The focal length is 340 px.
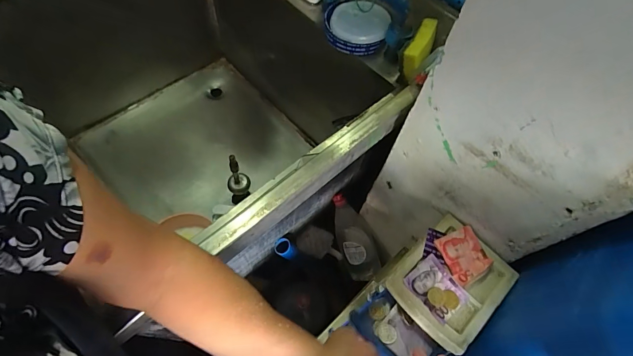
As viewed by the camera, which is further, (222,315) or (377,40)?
(377,40)

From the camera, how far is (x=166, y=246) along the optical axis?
316 mm

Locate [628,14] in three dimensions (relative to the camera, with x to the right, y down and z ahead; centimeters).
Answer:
(22.9, -12.0, 25.3)

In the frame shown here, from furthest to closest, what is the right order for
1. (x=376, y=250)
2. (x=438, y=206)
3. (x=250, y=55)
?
(x=250, y=55) > (x=376, y=250) > (x=438, y=206)

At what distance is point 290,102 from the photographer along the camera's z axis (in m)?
1.020

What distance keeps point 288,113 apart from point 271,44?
8.64 inches

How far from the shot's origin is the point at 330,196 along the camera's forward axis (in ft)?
2.605

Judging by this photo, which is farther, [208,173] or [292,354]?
[208,173]

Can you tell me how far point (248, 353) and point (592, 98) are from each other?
401 millimetres

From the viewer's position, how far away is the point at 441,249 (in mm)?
527

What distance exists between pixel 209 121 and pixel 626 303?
38.14 inches

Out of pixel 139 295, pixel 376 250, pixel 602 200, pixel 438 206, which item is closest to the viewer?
pixel 139 295

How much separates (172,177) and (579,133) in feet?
2.843

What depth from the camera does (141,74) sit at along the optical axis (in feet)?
3.216

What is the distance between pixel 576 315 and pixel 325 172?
1.056 feet

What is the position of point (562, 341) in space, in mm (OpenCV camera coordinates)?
(260, 173, 365)

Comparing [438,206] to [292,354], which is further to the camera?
[438,206]

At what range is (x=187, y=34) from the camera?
0.996 metres

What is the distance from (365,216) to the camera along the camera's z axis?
0.825 metres

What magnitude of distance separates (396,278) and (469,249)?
129mm

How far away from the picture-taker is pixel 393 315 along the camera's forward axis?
523mm

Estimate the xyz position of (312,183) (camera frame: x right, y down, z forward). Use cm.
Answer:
(-0.5, 0.8, 47.5)

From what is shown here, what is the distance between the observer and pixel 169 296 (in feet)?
1.068
